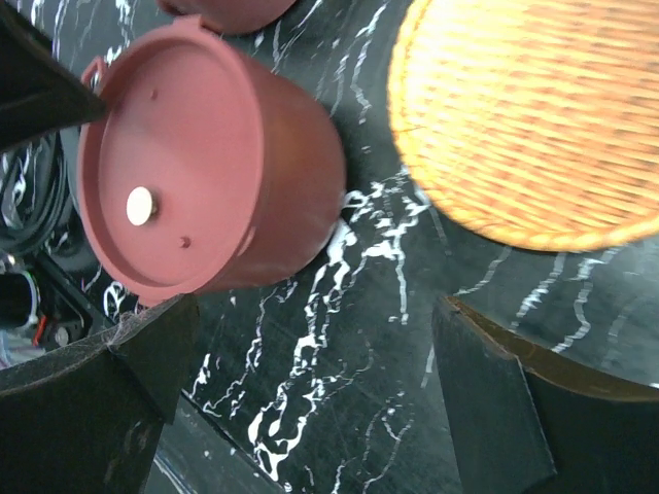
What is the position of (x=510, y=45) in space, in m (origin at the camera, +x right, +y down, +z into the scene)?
(0.095, -0.106, 0.234)

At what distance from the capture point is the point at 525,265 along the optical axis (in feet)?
0.782

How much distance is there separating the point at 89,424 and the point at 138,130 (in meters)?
0.217

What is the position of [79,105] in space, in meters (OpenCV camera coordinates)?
(-0.132, -0.075, 0.236)

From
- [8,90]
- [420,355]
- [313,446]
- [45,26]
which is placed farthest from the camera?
[45,26]

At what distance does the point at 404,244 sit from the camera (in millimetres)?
274

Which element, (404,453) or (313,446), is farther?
(313,446)

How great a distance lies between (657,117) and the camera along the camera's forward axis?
0.198m

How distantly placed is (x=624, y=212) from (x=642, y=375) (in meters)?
0.080

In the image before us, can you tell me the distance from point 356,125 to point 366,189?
0.143 feet

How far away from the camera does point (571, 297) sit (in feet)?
0.743

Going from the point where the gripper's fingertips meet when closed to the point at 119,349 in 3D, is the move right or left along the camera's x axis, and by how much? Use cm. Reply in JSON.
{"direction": "left", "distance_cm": 3.9}

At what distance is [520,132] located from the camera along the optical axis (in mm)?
230

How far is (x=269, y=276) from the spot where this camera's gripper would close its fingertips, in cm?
12.0

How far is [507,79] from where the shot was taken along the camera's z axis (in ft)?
0.770

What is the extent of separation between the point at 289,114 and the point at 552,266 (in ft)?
0.516

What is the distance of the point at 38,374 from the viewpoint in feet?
0.265

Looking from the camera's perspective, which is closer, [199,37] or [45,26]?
[199,37]

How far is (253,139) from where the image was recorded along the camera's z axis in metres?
0.212

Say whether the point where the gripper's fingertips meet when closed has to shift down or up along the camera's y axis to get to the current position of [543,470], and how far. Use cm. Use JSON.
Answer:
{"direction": "down", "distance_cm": 1.7}

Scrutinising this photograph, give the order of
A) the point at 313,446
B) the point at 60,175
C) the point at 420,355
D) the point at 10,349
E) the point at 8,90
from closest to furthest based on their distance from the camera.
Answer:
the point at 8,90 → the point at 420,355 → the point at 313,446 → the point at 60,175 → the point at 10,349

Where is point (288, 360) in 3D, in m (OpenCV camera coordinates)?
(-0.029, 0.081, 0.319)

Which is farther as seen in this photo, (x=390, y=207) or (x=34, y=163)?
(x=34, y=163)

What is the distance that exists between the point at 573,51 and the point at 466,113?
0.057 m

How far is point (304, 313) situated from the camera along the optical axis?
1.027 ft

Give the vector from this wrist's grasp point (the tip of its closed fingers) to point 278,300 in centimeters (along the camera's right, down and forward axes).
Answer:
(-3.1, 1.9, 17.5)

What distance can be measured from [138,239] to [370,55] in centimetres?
18.4
